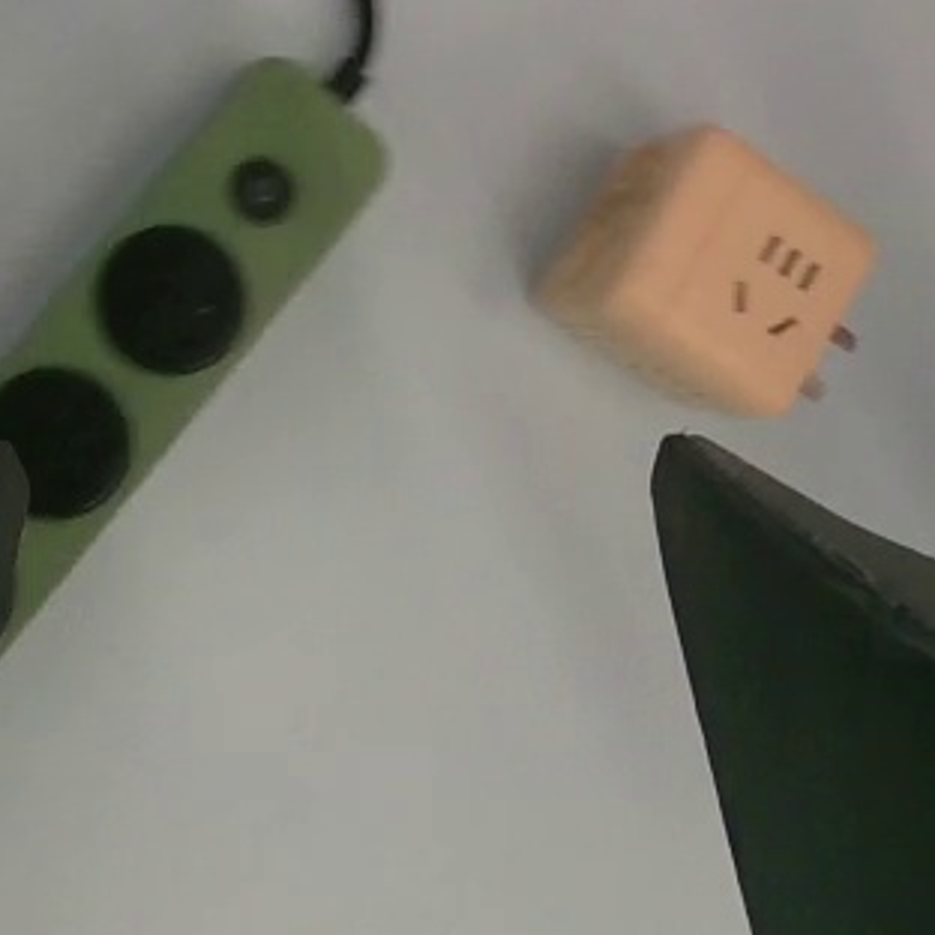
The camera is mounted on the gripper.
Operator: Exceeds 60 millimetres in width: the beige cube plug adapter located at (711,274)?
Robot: yep
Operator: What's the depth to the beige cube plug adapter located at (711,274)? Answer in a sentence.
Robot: I'd estimate 291 millimetres.
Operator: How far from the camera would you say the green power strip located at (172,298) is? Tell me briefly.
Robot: Estimated at 288 millimetres.
